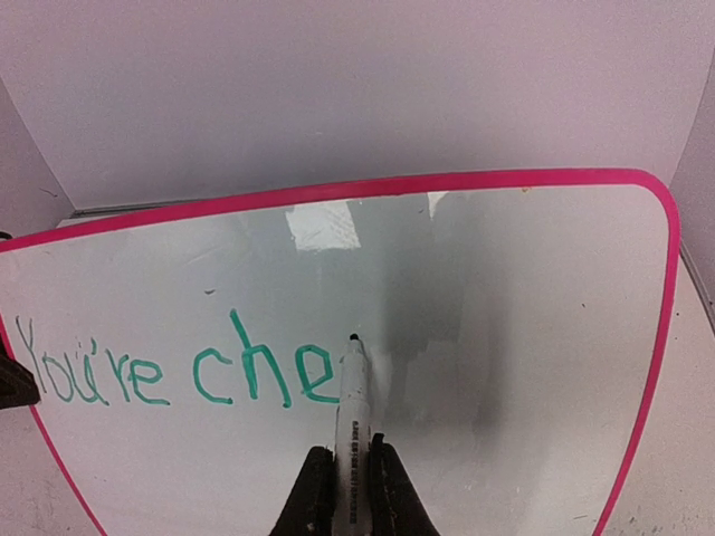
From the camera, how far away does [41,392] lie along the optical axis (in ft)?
0.566

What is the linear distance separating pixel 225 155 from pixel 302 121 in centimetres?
15.0

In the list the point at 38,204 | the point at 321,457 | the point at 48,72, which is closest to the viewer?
the point at 321,457

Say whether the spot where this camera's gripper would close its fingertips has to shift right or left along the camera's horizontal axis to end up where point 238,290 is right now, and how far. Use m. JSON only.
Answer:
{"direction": "left", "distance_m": 0.044}

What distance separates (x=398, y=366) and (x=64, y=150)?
0.807 m

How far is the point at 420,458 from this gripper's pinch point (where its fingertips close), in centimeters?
7.2

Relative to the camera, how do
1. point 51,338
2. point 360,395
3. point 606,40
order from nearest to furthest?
point 360,395 → point 51,338 → point 606,40

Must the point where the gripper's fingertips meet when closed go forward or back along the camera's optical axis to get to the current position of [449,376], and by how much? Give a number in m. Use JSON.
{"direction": "forward", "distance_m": 0.047}

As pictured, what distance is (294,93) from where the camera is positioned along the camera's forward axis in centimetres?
47.6

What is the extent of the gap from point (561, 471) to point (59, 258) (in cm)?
25.8

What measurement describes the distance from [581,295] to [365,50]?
1.330 feet

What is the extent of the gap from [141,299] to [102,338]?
0.118 feet

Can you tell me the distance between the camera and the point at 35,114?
21.35 inches

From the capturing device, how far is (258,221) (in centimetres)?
13.3

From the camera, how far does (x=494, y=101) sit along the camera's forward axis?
17.08 inches

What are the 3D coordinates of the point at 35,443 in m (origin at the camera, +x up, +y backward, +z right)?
(-0.216, -0.332, -0.390)

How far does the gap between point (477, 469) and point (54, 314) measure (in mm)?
218

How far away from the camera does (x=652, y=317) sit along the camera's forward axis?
0.123 m

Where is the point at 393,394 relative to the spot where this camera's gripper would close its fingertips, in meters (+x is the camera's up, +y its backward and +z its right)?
(0.002, -0.052, 0.015)

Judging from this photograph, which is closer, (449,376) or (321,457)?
(321,457)

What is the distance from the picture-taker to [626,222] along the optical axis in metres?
0.116

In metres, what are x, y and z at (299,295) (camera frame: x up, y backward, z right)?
(-0.009, -0.139, -0.018)

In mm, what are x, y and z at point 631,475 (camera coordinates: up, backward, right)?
(-177, -237, 242)

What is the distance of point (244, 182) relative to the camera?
0.613 m

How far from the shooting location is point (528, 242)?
12.4cm

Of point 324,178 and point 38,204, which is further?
point 38,204

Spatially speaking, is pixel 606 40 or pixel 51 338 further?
pixel 606 40
